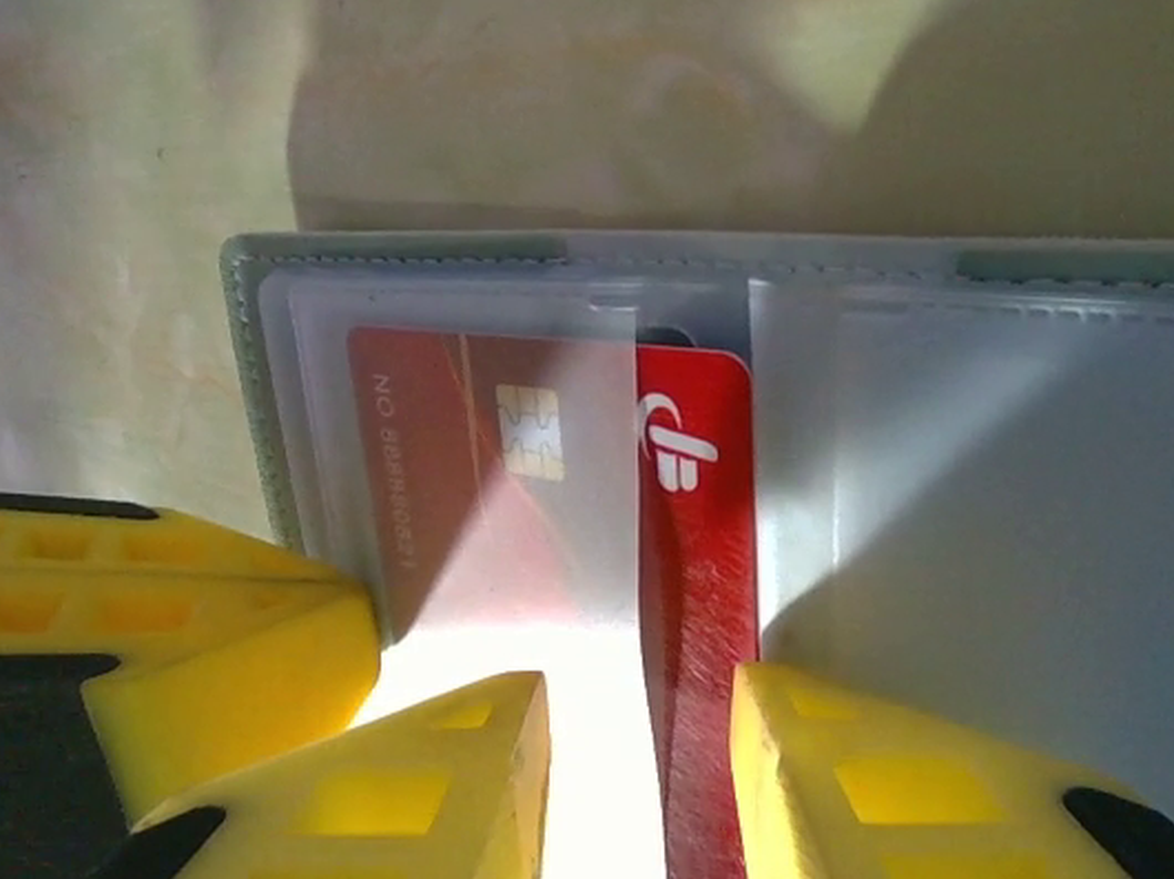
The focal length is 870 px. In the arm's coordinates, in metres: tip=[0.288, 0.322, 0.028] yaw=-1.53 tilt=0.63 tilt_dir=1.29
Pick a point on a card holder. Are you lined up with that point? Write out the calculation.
Card holder: pixel (1042, 468)
Going straight down, the gripper lands at: (665, 687)
Error right in the picture ≈ 0.035 m
Error up in the picture ≈ 0.032 m
Picture right, in the arm's axes = (cos(yaw), sin(yaw)) = (cos(-1.53), sin(-1.53)) = (0.041, -0.999)
Picture up, in the arm's axes = (-sin(yaw), cos(yaw)) = (0.999, 0.041)
Move = error right × picture right + error up × picture up = 0.035 × (0.041, -0.999) + 0.032 × (0.999, 0.041) = (0.033, -0.034) m
Goal = tip + move = (0.288, 0.322) + (0.033, -0.034) = (0.321, 0.288) m
Length of the move = √(0.033² + (-0.034)²) = 0.047 m
Lined up (within 0.02 m)? 0.047 ≥ 0.02, so no
